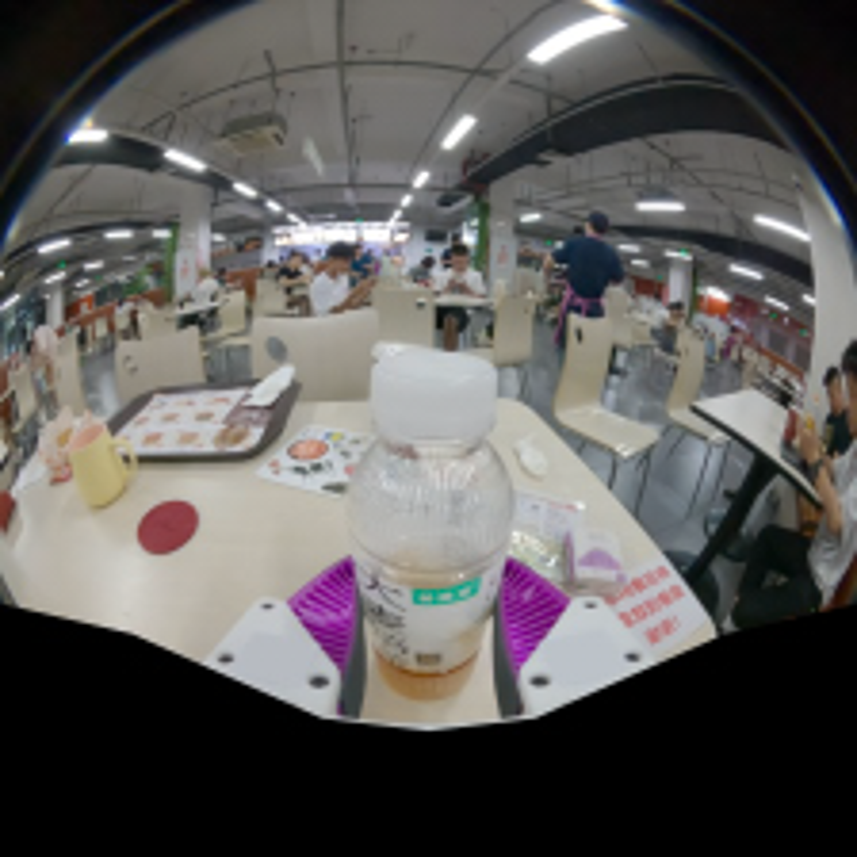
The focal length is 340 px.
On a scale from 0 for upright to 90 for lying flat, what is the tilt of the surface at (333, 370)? 14°.
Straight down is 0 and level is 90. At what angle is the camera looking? 62°.
